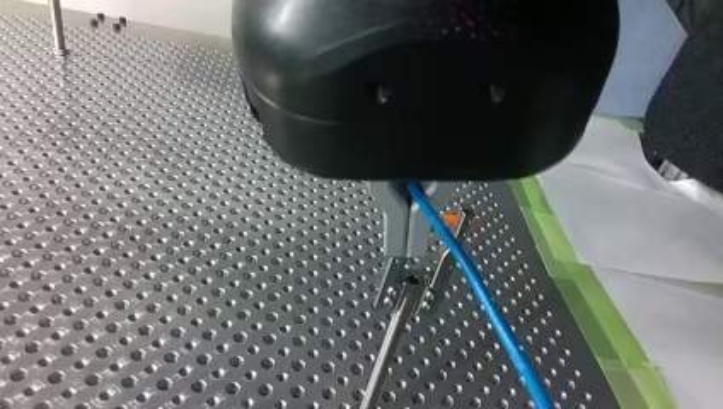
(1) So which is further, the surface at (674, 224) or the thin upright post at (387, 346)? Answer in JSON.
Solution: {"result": "surface at (674, 224)"}
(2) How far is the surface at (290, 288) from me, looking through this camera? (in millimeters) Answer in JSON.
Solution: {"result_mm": 400}
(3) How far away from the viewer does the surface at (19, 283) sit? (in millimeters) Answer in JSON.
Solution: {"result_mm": 350}
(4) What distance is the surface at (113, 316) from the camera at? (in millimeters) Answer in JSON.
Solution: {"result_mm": 345}
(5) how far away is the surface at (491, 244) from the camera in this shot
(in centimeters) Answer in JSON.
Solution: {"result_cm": 50.4}
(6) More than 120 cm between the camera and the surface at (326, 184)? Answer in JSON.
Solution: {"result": false}
